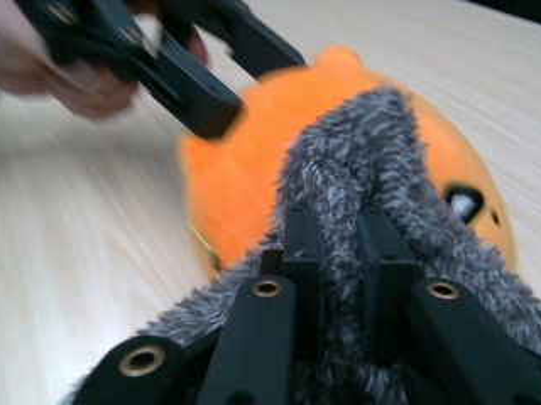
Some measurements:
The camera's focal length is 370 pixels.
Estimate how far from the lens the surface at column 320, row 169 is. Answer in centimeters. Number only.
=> 10.0
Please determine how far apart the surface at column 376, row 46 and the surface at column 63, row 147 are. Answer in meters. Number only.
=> 0.331
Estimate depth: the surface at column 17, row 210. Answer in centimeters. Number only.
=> 25.3
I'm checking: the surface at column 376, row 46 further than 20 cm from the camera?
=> yes
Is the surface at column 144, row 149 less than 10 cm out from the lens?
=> no
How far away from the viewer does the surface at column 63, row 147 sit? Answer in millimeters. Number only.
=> 300
